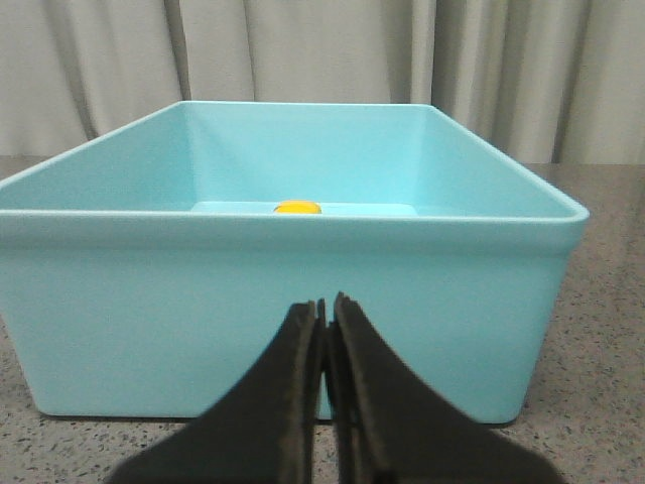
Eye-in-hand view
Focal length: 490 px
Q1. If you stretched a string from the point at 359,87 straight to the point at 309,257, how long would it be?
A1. 502mm

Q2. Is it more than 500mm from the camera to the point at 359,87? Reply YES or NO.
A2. YES

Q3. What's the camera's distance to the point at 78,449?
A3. 209mm

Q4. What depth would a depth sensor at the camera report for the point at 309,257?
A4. 188mm

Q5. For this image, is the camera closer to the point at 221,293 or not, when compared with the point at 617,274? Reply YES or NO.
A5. YES

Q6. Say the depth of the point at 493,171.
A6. 282mm

